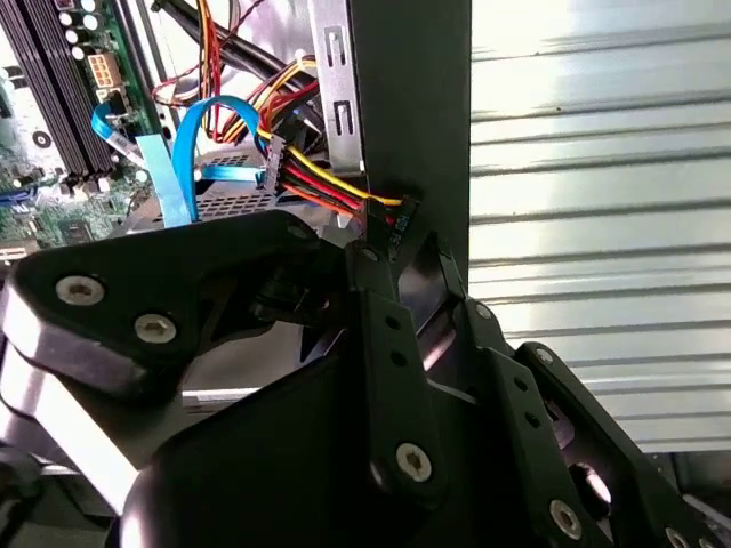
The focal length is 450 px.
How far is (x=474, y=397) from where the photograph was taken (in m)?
0.097

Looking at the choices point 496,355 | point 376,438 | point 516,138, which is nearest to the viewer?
point 376,438

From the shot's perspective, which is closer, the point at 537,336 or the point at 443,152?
the point at 443,152

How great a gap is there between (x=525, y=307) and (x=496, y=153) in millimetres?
147

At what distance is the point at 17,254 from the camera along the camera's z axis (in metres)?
0.343

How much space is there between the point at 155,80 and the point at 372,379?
11.74 inches

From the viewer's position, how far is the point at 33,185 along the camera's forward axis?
329 mm

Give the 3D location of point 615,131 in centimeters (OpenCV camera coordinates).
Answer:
(17.9, -10.0, 31.9)

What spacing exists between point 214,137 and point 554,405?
0.768 feet

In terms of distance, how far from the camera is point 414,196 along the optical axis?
150 millimetres

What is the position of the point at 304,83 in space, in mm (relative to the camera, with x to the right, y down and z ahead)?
(-31, -97, 231)

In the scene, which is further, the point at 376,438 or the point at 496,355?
the point at 496,355

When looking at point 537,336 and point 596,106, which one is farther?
point 537,336

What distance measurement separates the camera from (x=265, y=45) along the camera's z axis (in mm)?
286

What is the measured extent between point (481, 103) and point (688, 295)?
25.5 centimetres

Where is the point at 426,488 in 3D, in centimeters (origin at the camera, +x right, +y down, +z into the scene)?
(0.9, 3.0, 6.2)

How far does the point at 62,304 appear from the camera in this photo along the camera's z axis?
0.068 metres

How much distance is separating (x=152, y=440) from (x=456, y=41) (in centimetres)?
13.1

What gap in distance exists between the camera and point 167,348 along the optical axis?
70 millimetres

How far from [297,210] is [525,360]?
0.436 feet

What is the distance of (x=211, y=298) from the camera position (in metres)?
0.094

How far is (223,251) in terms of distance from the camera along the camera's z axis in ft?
0.313

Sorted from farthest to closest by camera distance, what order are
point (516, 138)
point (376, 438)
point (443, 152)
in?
1. point (516, 138)
2. point (443, 152)
3. point (376, 438)
